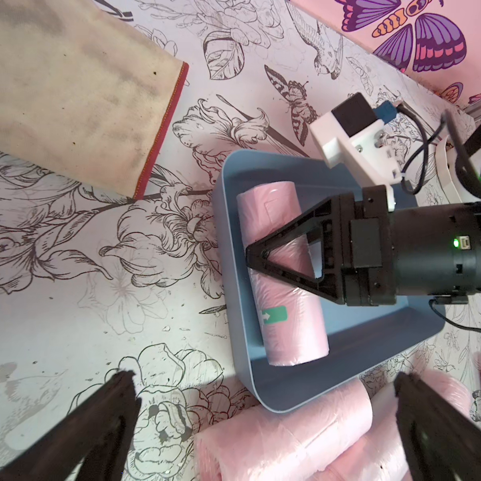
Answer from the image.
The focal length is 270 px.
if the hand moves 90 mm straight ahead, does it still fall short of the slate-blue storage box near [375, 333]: yep
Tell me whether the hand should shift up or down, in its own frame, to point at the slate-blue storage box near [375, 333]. down
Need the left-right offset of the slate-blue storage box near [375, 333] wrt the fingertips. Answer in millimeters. right: 118 mm
